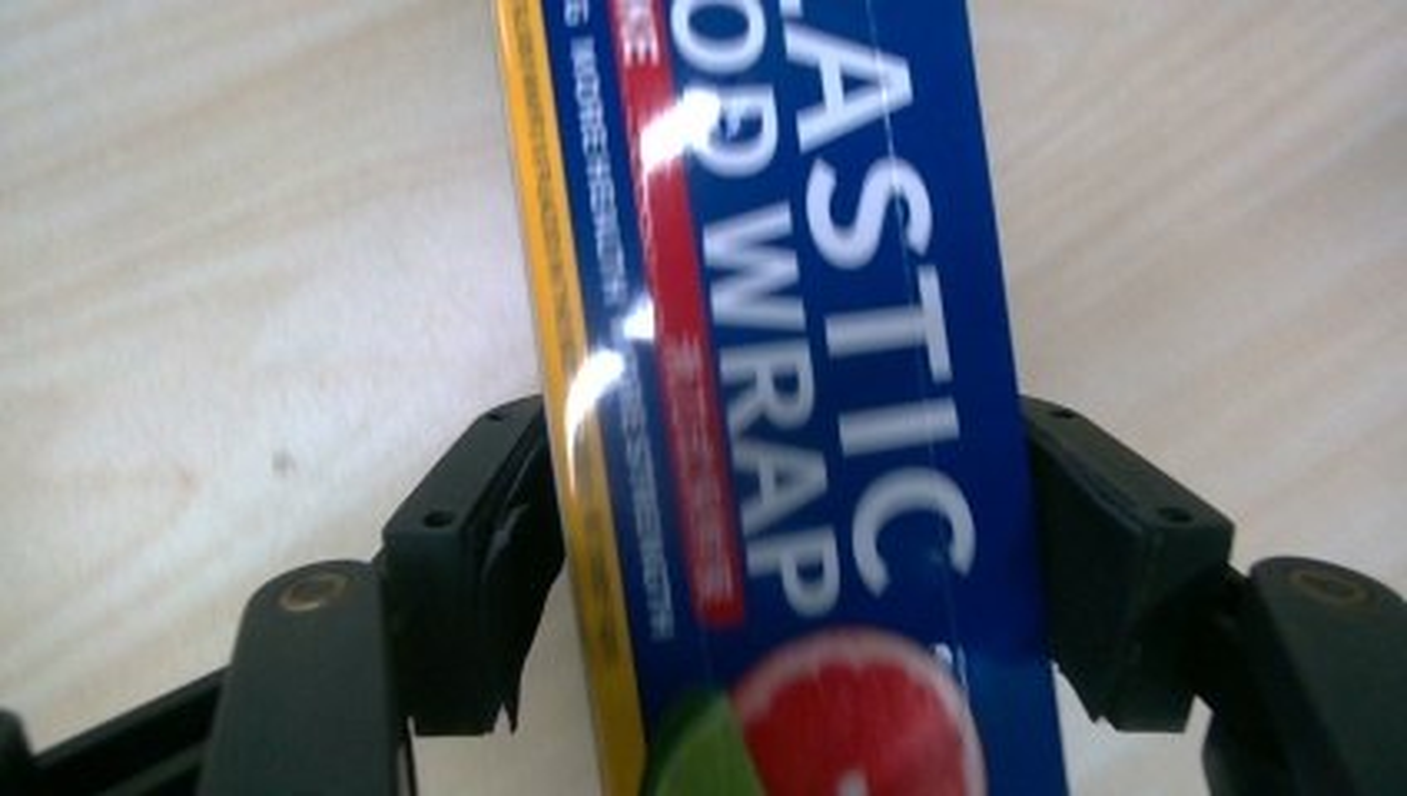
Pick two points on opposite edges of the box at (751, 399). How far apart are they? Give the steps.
Physical size ~ 4.7 cm
Opposite edges: (552, 425), (1013, 366)
Apparent size = sqrt((1013 - 552)**2 + (425 - 366)**2) = 465 px
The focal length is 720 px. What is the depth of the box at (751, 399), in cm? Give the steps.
Distance = focal length * physical size / apparent size = 720 * 4.7 / 465 = 7.3 cm
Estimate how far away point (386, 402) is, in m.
0.12
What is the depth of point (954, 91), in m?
0.07
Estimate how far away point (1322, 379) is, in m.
0.14
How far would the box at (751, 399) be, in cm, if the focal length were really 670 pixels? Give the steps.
Distance = focal length * physical size / apparent size = 670 * 4.7 / 465 = 6.8 cm
